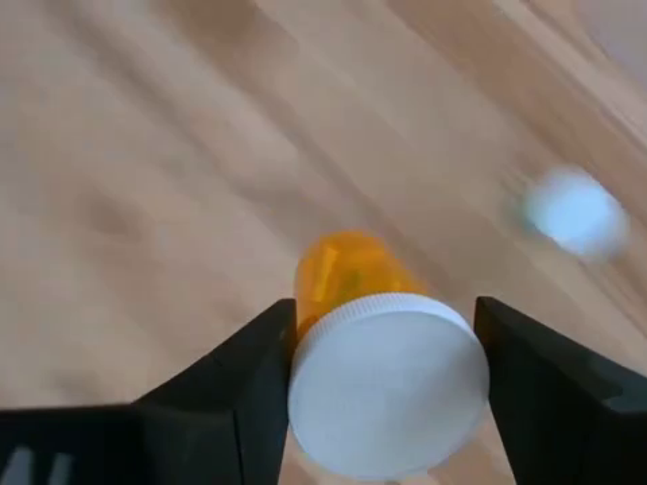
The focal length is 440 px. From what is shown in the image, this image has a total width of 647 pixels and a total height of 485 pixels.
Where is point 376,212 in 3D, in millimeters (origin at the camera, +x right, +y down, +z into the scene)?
(30, -17, 240)

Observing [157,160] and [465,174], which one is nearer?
[465,174]

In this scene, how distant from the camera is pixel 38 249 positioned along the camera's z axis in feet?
1.015

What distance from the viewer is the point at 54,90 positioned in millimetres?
299

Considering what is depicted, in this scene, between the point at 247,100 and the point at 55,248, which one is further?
the point at 55,248

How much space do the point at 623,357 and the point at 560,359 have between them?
7.17 inches

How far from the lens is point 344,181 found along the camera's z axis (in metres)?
0.245

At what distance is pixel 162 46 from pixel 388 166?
162 millimetres

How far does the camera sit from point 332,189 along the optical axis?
247 mm

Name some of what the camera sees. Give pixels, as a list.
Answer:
- amber medicine bottle (341, 275)

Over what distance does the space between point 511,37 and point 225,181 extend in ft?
0.579

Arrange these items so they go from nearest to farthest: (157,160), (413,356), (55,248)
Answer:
(413,356) → (157,160) → (55,248)

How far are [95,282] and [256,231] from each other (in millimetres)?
122

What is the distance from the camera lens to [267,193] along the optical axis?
25.9 centimetres

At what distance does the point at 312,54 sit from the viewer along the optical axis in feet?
0.809

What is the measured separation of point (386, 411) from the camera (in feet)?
0.297

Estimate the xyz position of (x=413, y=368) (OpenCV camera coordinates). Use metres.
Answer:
(0.018, 0.026, 0.088)

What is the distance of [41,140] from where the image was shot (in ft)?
0.997
